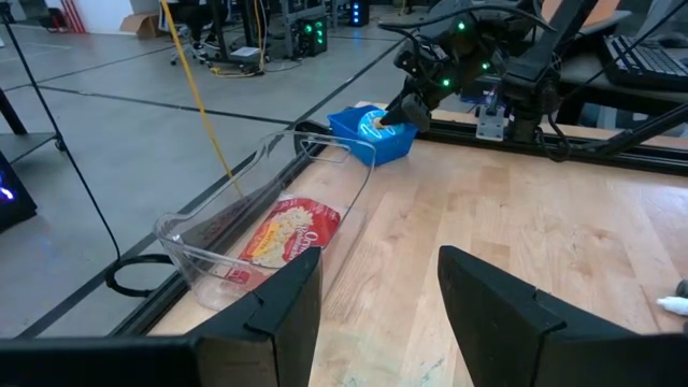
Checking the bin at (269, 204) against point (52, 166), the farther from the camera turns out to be point (52, 166).
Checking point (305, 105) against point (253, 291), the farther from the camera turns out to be point (305, 105).
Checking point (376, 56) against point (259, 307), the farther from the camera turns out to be point (376, 56).
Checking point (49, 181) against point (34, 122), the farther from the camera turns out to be point (34, 122).
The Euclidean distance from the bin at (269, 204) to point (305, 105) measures 2.80 metres.
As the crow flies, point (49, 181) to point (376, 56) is 3.77 metres.
